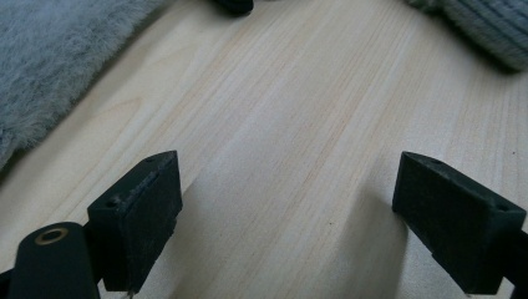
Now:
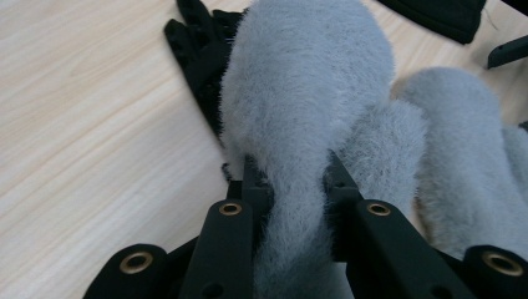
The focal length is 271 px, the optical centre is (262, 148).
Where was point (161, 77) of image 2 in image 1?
out of view
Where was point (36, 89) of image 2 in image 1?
out of view
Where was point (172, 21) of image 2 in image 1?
out of view
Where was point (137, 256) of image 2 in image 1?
on the gripper
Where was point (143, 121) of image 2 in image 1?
out of view
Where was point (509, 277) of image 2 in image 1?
on the gripper
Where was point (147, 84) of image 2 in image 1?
out of view
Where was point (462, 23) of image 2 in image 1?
out of view
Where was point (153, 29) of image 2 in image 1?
out of view
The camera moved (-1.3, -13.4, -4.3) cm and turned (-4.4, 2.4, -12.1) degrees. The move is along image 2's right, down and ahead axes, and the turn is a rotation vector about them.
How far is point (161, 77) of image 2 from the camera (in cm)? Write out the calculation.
In image 1: out of view, so can't triangulate
Estimated depth ≈ 22.1 cm
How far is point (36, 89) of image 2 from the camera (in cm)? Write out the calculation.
In image 1: out of view, so can't triangulate
Estimated depth ≈ 20.3 cm
